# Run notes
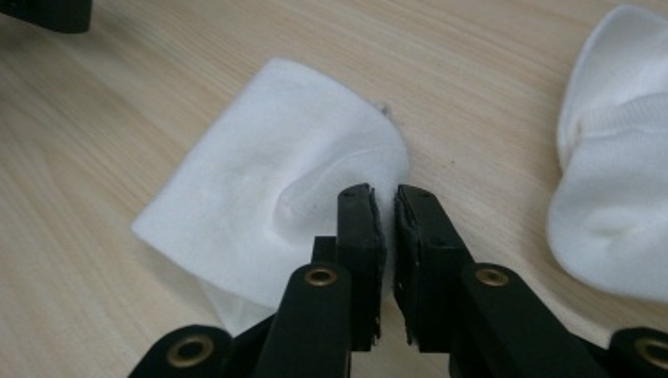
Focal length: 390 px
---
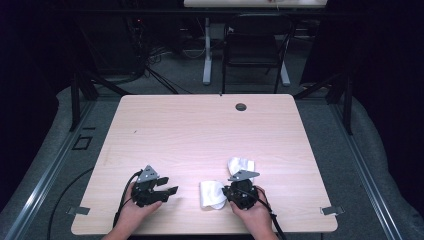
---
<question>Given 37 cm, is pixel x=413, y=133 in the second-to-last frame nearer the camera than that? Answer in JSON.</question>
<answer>{"result": true}</answer>
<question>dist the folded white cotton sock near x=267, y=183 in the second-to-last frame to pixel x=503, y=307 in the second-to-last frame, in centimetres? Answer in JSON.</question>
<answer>{"result_cm": 7.2}</answer>
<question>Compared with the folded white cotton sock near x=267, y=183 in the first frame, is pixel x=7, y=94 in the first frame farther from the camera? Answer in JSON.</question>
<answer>{"result": true}</answer>
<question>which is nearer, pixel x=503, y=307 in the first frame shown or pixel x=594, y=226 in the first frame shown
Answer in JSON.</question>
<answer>{"result": "pixel x=503, y=307 in the first frame shown"}</answer>
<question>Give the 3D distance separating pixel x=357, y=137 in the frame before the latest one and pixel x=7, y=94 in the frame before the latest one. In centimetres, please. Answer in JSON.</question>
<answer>{"result_cm": 18.8}</answer>
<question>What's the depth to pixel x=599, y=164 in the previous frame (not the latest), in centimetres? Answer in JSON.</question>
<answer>{"result_cm": 11.0}</answer>
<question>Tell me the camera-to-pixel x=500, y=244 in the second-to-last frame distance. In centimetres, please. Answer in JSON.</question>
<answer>{"result_cm": 12.6}</answer>
